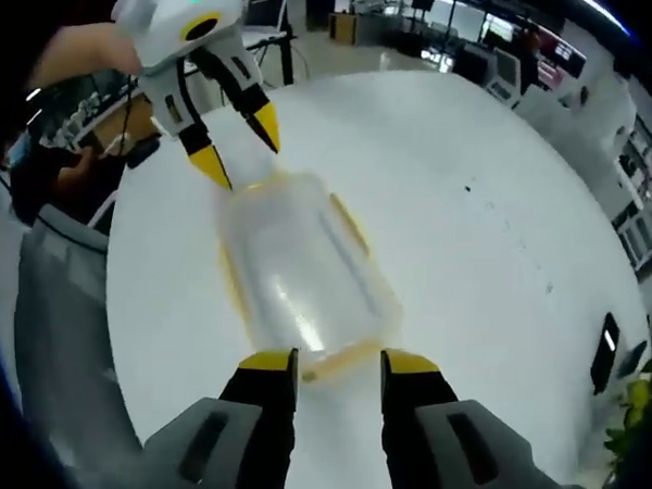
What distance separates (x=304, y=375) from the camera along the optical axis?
0.19 meters

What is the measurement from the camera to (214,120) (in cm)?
42.5

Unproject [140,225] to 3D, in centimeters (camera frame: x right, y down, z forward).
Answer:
(-30.3, -3.3, 28.6)

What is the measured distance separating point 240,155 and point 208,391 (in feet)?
1.11

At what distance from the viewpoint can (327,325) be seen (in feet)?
0.70

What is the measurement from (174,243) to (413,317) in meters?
0.31

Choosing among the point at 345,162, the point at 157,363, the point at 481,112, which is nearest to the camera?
the point at 157,363

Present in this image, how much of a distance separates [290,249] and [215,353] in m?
0.14

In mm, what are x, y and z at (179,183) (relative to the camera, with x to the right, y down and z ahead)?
(-248, -105, 325)

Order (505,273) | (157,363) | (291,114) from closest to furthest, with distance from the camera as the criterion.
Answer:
(157,363) < (505,273) < (291,114)

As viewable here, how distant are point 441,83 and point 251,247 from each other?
0.77 metres

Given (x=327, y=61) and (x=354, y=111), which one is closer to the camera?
(x=354, y=111)

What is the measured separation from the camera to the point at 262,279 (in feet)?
0.79

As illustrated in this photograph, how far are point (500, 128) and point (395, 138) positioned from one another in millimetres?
366

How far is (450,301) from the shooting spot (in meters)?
0.22

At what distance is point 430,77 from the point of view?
576mm

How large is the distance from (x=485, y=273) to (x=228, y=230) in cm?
32.5

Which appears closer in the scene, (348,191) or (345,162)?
(348,191)

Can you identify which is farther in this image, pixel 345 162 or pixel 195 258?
pixel 345 162

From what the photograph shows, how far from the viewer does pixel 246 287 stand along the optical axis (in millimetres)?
235

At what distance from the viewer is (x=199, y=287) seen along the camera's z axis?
0.24 meters

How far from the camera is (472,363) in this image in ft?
0.60

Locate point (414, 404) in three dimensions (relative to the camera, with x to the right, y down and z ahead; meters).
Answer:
(0.032, 0.060, 0.066)
